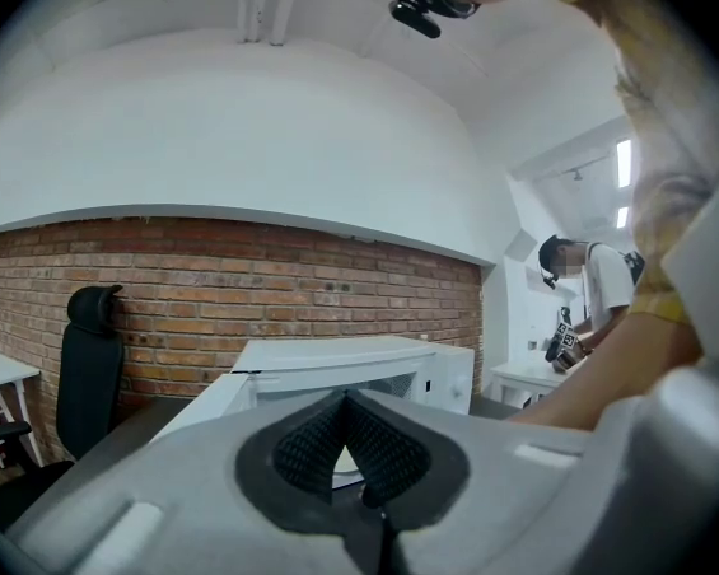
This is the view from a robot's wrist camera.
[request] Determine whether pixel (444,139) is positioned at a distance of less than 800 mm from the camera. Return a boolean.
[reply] False
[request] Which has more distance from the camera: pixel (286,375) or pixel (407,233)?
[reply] Pixel (407,233).
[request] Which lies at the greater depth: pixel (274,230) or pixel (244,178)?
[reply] Pixel (274,230).
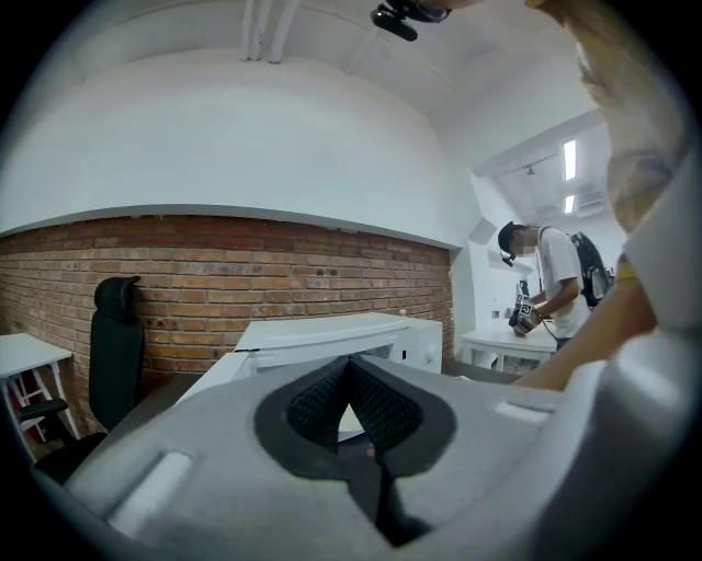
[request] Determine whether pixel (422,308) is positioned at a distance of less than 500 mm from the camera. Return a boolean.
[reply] False
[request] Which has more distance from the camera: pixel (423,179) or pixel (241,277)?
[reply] Pixel (423,179).
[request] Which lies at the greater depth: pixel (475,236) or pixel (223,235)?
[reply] Pixel (475,236).
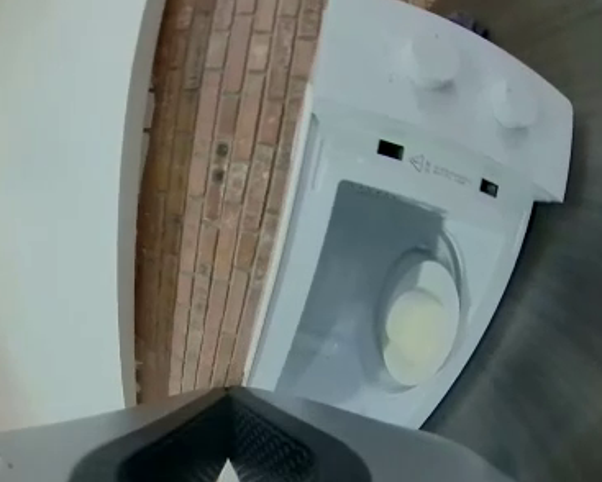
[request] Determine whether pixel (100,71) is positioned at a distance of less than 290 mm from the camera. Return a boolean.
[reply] False
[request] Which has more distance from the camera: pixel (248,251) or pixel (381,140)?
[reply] Pixel (248,251).
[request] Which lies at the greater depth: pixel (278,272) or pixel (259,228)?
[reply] Pixel (259,228).
